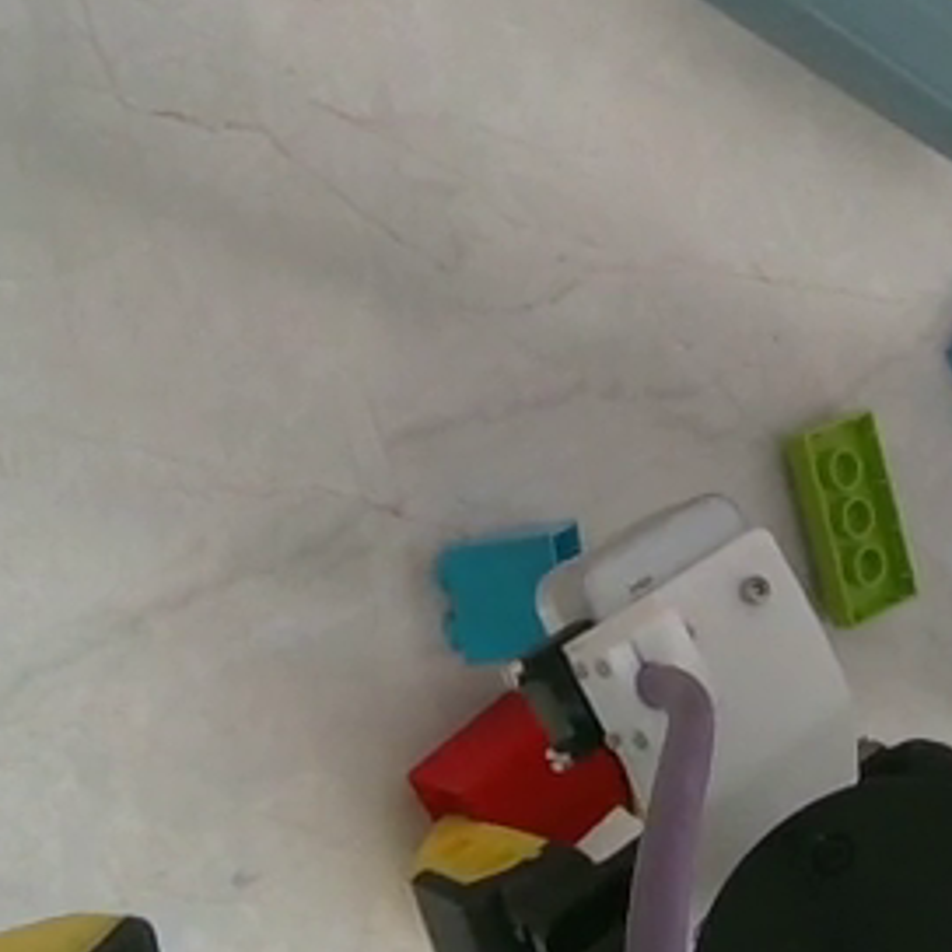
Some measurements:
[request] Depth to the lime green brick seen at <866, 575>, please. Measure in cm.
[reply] 44.0 centimetres
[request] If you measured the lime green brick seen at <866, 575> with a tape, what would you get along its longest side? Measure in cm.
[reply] 6.2 centimetres
